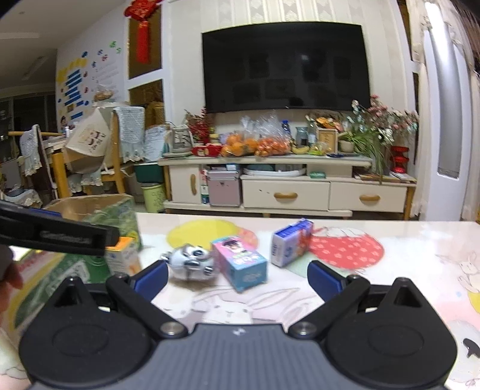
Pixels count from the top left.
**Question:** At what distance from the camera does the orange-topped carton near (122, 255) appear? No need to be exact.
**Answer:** 24 centimetres

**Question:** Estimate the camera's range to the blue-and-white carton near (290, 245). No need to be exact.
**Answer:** 29 centimetres

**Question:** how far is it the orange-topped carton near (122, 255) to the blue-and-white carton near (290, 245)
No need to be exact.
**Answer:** 22 centimetres

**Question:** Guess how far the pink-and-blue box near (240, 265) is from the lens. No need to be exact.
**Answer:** 25 centimetres

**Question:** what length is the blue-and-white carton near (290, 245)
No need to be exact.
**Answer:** 7 centimetres

